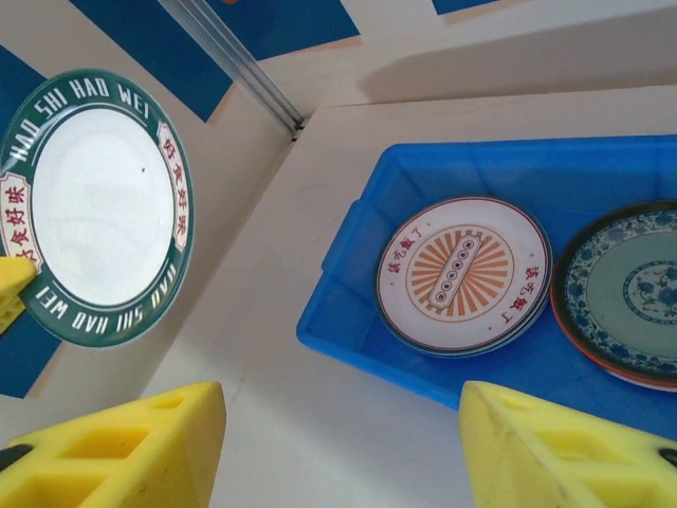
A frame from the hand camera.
need width of the orange sunburst near x=463, y=271
Say it as you would aloud.

Four inches

Which is closest to the camera between the teal-patterned plate near x=635, y=291 and the blue plastic bin near x=360, y=243?

The teal-patterned plate

Between the blue plastic bin near x=360, y=243 and the teal-patterned plate near x=635, y=291, how far is it? Say it as you would aloud.

Ten inches

